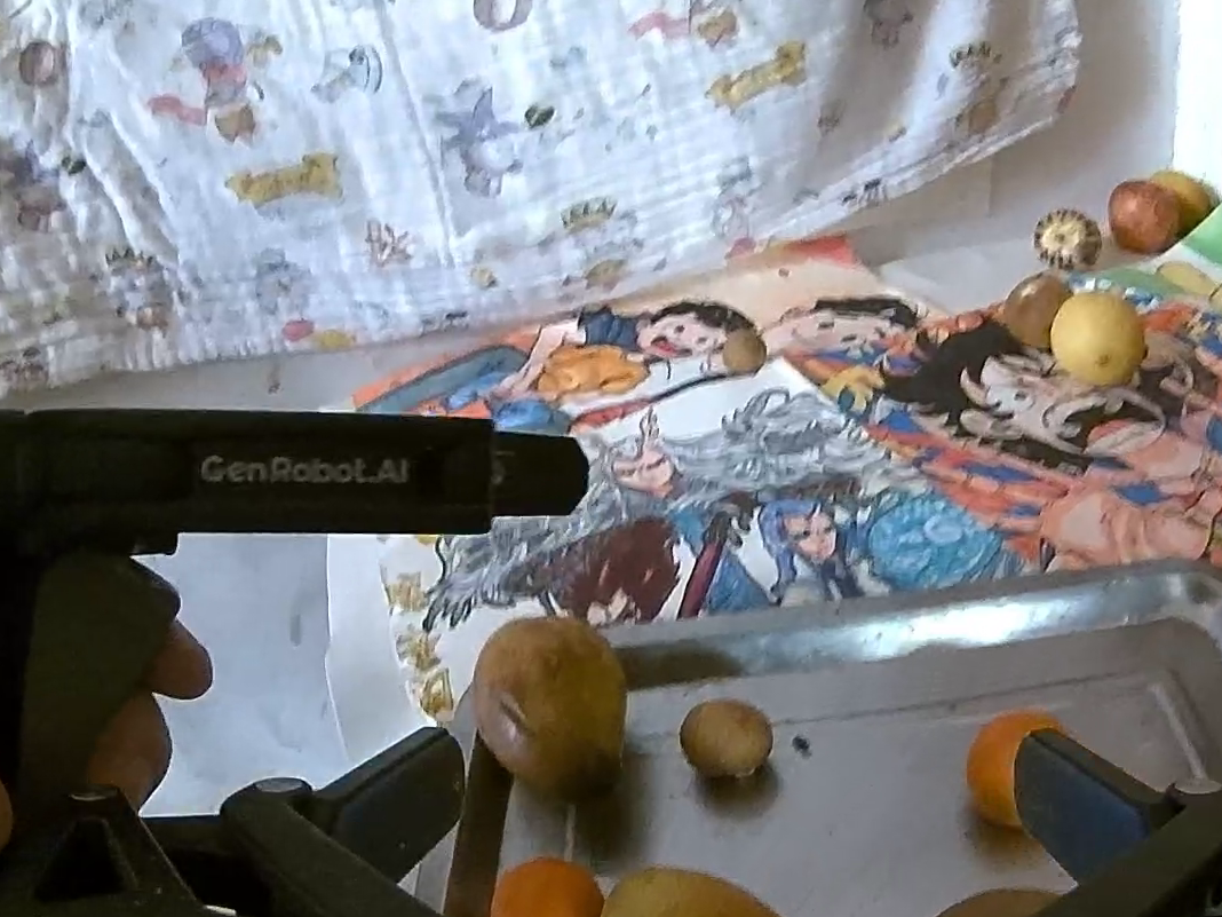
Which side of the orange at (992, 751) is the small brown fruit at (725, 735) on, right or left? Left
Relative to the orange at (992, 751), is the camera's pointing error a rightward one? No
